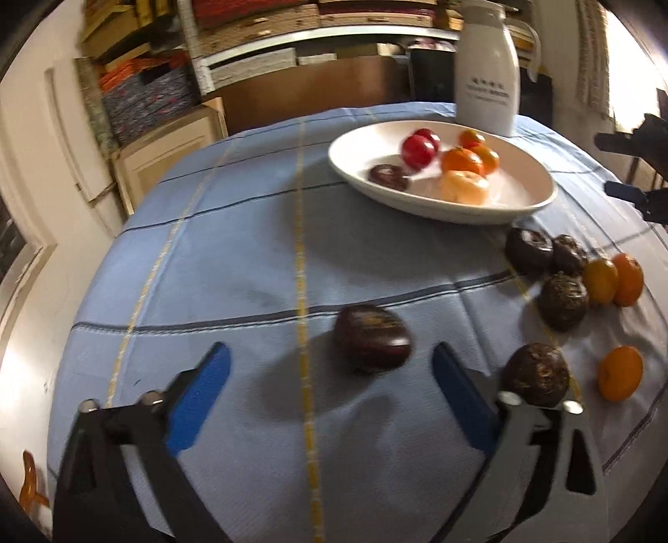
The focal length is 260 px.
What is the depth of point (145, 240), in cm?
26.5
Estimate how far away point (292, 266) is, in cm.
19.6
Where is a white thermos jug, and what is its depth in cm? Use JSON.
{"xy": [497, 108], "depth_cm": 32.8}
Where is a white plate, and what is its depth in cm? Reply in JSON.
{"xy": [522, 187], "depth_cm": 21.9}
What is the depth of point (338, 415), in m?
0.12
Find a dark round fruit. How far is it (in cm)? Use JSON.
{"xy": [374, 342], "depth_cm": 11.6}
